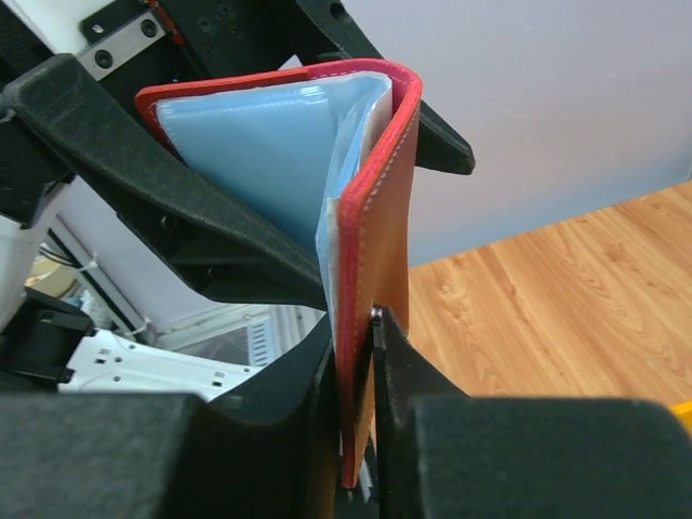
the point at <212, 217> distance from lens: 15 centimetres
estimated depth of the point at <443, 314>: 68 centimetres
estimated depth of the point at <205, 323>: 77 centimetres
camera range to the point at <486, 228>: 79 centimetres
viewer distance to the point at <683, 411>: 42 centimetres
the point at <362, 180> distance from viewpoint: 9 centimetres
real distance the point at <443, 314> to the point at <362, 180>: 61 centimetres
